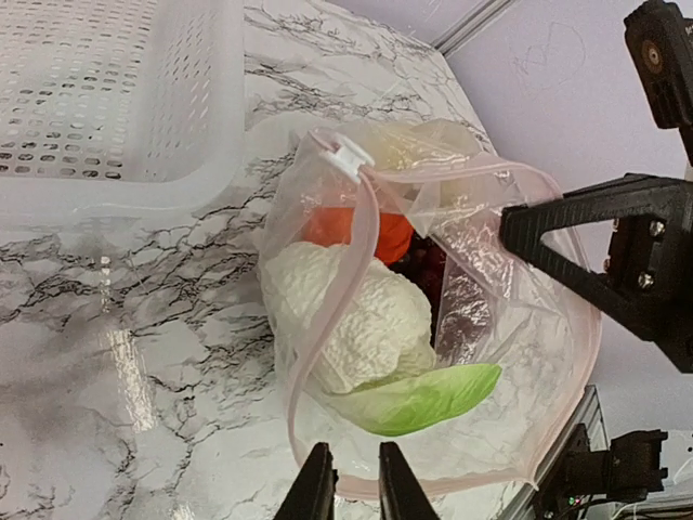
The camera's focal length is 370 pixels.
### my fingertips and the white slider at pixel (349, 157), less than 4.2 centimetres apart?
No.

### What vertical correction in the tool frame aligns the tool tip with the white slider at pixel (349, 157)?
7.3 centimetres up.

